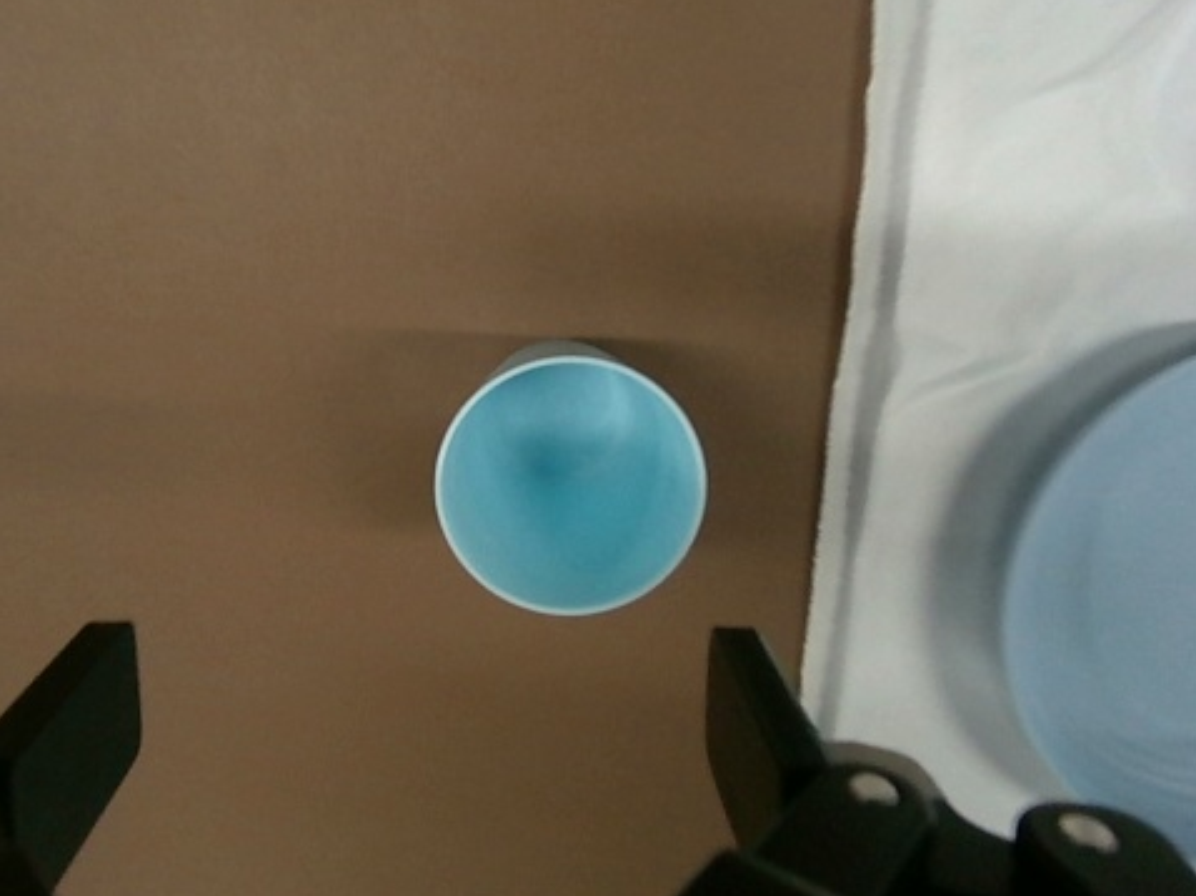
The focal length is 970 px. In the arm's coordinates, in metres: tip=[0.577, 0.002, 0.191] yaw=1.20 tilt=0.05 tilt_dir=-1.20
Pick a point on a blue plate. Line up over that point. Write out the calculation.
Blue plate: pixel (1139, 594)
Going straight down, the gripper lands at: (469, 446)
Error right in the image ≈ 0.241 m
Error up in the image ≈ -0.064 m
Image right, in the arm's axes = (cos(yaw), sin(yaw)) = (cos(1.20), sin(1.20)) = (0.362, 0.932)
Image up, in the arm's axes = (-sin(yaw), cos(yaw)) = (-0.932, 0.362)
Move = error right · image right + error up · image up = 0.241 · (0.362, 0.932) + (-0.064) · (-0.932, 0.362) = (0.147, 0.201) m
Target = tip + move = (0.577, 0.002) + (0.147, 0.201) = (0.724, 0.203) m
Length of the move = √(0.147² + 0.201²) = 0.249 m
Lined up to begin with (within 0.02 m)? 0.249 ≥ 0.02, so no
